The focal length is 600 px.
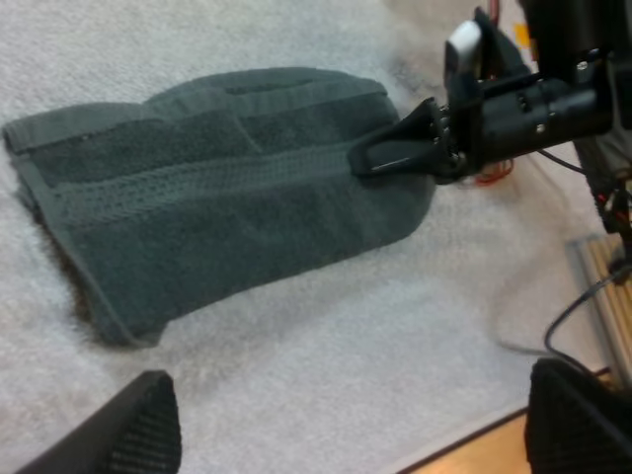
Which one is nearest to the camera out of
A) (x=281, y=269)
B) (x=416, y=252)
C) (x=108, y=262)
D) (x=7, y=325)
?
(x=7, y=325)

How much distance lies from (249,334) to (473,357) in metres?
0.204

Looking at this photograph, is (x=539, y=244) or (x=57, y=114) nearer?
(x=57, y=114)

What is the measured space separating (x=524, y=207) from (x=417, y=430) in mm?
270

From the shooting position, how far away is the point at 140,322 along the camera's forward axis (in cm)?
33.4

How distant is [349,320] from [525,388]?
0.190 meters

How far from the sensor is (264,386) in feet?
1.209

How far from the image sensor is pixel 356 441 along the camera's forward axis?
0.396 m

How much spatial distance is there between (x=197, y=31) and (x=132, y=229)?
0.541 ft

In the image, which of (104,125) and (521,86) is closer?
(104,125)

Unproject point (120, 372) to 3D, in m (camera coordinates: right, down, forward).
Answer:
(-0.110, 0.066, 0.321)

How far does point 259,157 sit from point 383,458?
0.220m

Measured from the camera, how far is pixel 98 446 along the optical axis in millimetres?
69

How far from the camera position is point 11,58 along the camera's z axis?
34.1cm

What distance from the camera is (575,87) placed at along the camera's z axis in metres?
0.407

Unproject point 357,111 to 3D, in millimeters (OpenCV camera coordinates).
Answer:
(24, -110, 486)

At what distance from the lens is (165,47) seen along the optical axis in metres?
0.406

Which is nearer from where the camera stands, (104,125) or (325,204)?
(104,125)

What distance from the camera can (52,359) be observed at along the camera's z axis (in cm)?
30.3

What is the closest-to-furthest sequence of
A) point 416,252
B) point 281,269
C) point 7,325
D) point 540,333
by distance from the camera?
1. point 7,325
2. point 281,269
3. point 416,252
4. point 540,333

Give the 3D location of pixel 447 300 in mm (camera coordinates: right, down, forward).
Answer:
(97, 43, 489)

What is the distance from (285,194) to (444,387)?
190mm

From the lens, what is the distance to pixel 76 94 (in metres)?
0.358
